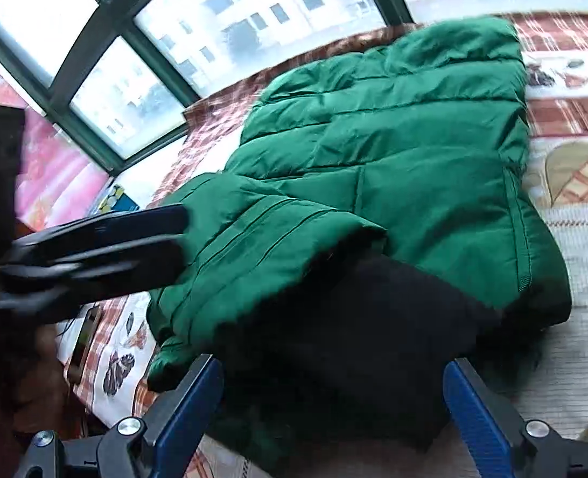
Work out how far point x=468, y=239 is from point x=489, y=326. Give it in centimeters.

Around 6.2 cm, point to point.

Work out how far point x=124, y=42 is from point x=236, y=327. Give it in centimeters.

Around 92.8 cm, point to point.

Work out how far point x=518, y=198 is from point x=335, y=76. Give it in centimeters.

Around 40.0 cm, point to point.

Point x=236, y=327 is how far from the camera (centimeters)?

18.4 cm.

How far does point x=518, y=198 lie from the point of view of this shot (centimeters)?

Approximately 17.5 cm.

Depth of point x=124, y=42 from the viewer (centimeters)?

It's roughly 72.0 cm from the lens.

